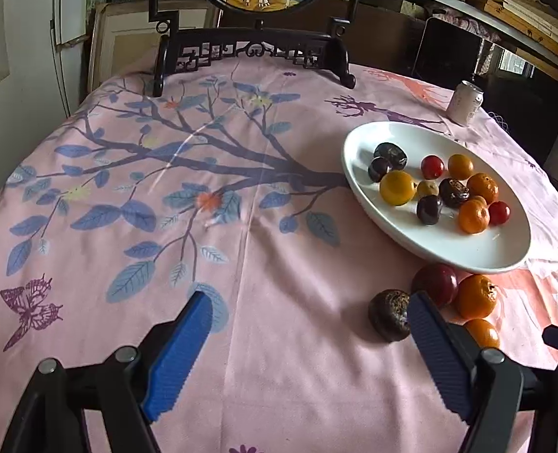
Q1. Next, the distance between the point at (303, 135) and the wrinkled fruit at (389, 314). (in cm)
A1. 26.0 centimetres

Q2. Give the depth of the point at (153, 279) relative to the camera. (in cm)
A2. About 21.4 centimetres from the camera.

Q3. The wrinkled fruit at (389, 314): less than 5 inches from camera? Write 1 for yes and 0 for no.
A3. 0

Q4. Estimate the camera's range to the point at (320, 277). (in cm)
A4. It's about 23.4 centimetres away.

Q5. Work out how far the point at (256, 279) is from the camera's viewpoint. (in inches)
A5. Its depth is about 9.0 inches.

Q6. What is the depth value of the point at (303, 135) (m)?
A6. About 0.376 metres.

